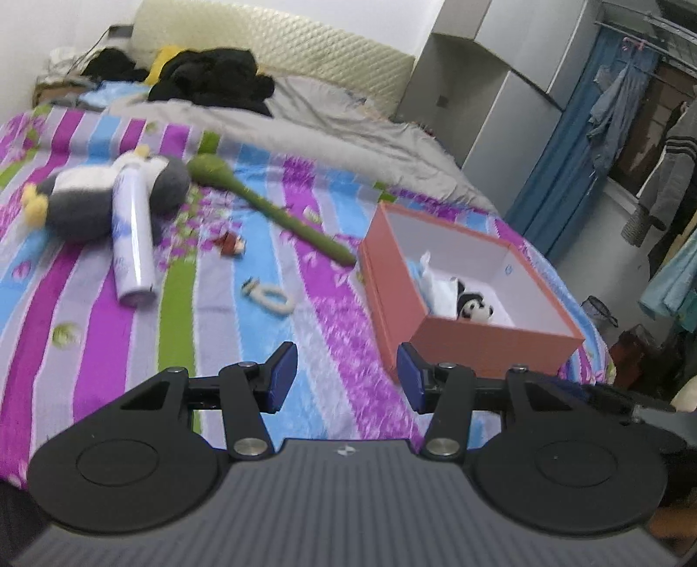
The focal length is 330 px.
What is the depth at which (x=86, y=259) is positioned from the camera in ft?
1.241

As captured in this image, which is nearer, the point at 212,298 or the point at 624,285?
the point at 212,298

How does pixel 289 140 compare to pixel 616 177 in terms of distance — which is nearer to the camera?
pixel 289 140

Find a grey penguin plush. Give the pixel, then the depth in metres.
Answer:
[83,196], 0.346 metres

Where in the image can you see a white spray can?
(130, 235)

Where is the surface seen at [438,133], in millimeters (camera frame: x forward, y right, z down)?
(2236, 684, -1065)

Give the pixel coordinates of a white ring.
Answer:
[270,299]

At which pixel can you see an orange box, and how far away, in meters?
(488, 337), 0.392 meters

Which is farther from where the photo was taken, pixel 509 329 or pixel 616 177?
pixel 616 177

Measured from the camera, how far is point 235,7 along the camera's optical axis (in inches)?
52.65

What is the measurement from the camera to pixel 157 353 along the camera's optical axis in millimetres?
321

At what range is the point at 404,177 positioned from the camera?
94.5 cm

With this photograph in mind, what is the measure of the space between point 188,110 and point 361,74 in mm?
1494

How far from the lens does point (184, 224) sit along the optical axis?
521 mm

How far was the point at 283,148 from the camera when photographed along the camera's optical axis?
0.779 m

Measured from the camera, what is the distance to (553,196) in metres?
2.114

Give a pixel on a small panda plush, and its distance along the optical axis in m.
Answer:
[474, 307], 0.524 m

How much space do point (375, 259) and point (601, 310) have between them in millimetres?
2094

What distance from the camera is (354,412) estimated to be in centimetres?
35.9

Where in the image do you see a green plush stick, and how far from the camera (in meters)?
(278, 213), 0.621 meters

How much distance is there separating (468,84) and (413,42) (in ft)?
1.624

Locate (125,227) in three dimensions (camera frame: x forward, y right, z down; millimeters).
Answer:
(363, -301, -64)

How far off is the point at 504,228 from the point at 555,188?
1681mm
